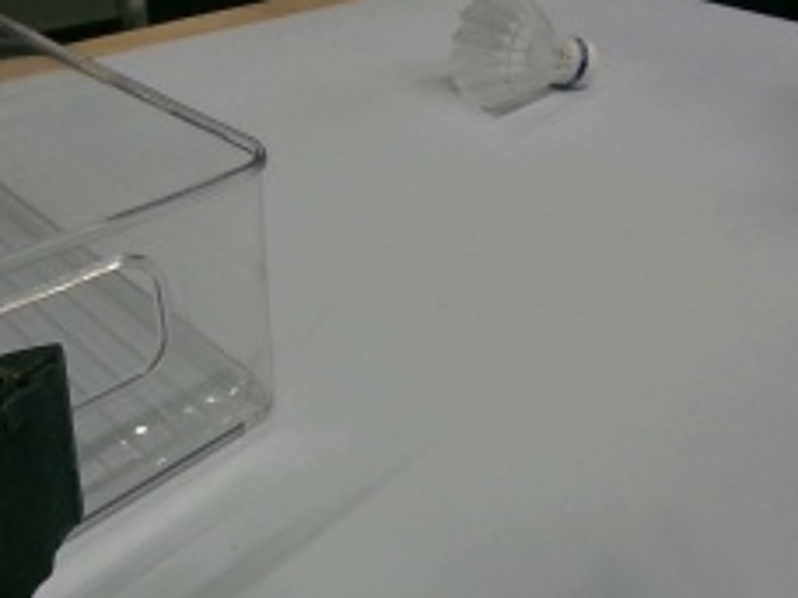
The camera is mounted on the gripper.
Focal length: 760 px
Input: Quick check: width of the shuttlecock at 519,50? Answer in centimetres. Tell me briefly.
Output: 6.3cm wide.
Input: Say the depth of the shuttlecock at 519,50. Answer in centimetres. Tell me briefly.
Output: Approximately 39.6cm.
